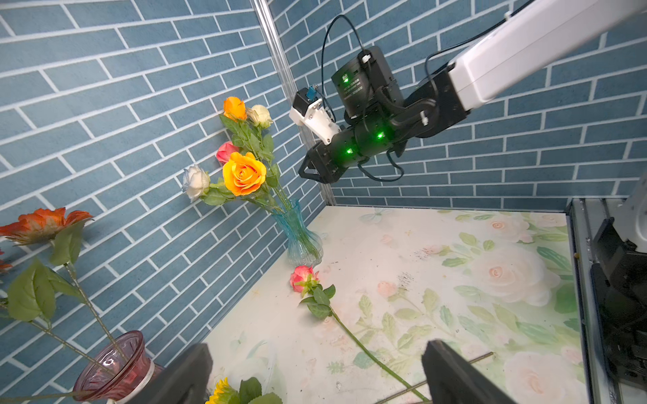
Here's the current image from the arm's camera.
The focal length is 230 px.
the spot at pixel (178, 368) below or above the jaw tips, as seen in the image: below
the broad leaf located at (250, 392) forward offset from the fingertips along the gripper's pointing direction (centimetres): 17.8
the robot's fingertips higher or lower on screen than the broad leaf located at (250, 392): higher
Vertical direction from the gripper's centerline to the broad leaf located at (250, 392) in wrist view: down
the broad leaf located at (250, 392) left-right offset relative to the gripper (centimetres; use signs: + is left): +12.3
